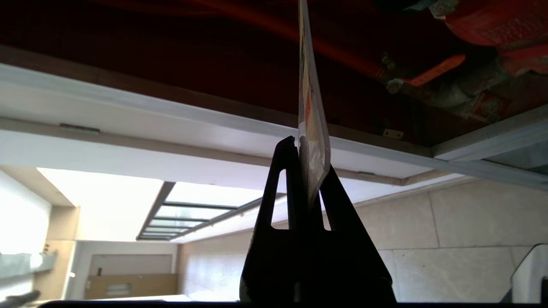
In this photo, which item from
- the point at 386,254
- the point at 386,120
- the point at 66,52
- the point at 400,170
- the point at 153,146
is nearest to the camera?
the point at 66,52

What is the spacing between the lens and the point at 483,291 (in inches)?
47.12

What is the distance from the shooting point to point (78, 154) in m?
0.933

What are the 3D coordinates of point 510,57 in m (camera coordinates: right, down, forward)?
(0.295, -0.124, 0.344)

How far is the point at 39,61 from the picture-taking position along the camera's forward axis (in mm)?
236

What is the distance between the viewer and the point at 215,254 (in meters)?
4.795

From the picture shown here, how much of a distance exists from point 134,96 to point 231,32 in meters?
0.149

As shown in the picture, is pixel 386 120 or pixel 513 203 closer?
pixel 386 120

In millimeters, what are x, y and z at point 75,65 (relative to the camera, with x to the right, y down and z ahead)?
(-182, -82, 249)

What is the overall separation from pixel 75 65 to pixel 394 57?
1.223 feet

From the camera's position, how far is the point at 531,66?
1.117 ft

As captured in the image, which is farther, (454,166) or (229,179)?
(229,179)

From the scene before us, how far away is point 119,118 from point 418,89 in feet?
2.410

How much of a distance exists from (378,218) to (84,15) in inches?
73.33

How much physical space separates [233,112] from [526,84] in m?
0.402

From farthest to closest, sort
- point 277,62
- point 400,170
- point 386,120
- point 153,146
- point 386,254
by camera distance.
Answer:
point 386,254 → point 400,170 → point 153,146 → point 386,120 → point 277,62

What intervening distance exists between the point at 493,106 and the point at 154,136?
34.45 inches

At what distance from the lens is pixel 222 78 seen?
32.7 cm

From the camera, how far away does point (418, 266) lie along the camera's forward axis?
4.946 feet

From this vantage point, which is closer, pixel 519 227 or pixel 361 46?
pixel 361 46

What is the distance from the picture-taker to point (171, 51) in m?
0.307

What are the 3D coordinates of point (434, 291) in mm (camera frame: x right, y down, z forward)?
(813, 692, 1403)

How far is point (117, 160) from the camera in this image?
103.0cm
